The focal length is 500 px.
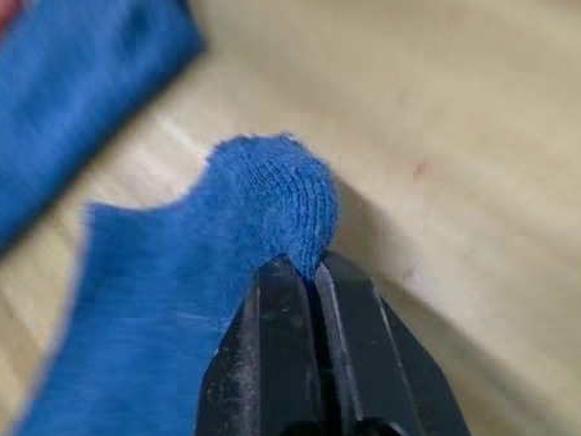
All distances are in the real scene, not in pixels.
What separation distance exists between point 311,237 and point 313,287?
14 mm

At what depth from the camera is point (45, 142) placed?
17.2 cm

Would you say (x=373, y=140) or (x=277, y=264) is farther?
(x=373, y=140)

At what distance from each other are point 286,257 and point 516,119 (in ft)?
0.220

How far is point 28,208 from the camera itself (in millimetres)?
168

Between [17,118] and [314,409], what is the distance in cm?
17.0

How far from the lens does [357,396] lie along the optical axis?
0.061 m

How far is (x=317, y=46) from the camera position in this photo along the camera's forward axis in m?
0.151

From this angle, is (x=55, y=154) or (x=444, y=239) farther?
(x=55, y=154)

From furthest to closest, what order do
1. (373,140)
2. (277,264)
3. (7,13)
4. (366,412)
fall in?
1. (7,13)
2. (373,140)
3. (277,264)
4. (366,412)

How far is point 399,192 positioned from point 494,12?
51mm

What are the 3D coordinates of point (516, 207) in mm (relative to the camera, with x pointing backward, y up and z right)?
(-120, 2, 52)

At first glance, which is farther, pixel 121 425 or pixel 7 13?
pixel 7 13

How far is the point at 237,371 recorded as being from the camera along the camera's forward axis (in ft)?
0.217

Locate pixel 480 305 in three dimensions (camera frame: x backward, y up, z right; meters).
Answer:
(-0.119, -0.021, 0.043)

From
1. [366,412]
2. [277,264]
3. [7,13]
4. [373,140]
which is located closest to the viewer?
[366,412]

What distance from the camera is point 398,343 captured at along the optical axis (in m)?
0.071

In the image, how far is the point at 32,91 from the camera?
7.15 inches

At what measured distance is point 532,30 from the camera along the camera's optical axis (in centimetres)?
12.3

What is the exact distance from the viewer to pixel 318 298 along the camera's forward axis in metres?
0.083

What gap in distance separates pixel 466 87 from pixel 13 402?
164 millimetres

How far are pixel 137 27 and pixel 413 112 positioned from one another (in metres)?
0.099

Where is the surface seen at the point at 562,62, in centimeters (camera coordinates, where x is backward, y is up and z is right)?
(-11.9, 3.6, 6.3)
